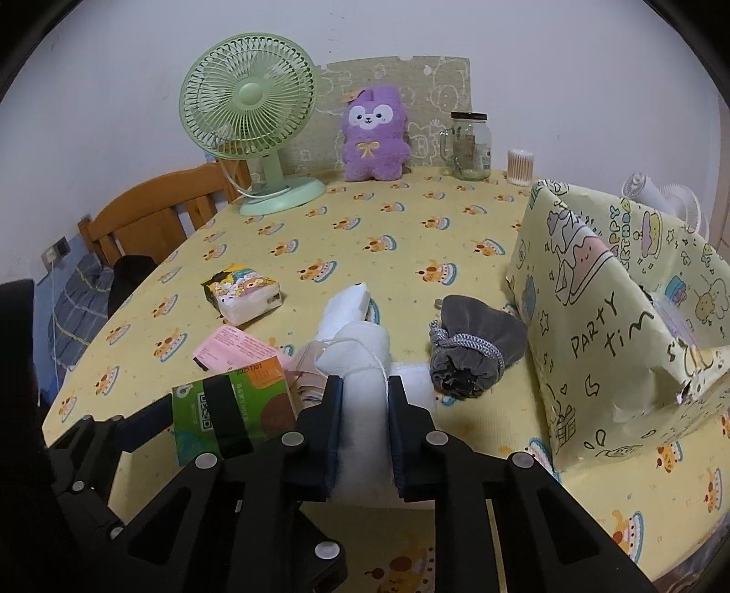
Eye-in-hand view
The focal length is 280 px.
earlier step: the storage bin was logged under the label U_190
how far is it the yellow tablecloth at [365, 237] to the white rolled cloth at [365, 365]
9.4 in

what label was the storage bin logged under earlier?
it was U_190

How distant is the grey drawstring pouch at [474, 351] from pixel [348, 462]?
3.3 in

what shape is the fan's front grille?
the fan's front grille is round.

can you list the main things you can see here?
there's a green fan, a purple plush toy, a glass jar, a grey pouch, a rolled white cloth, some small boxes or packets, a big patterned box and a wooden chair around a yellow-covered table.

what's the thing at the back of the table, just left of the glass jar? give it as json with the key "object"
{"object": "purple plush toy"}

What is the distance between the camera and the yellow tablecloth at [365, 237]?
12.7 in

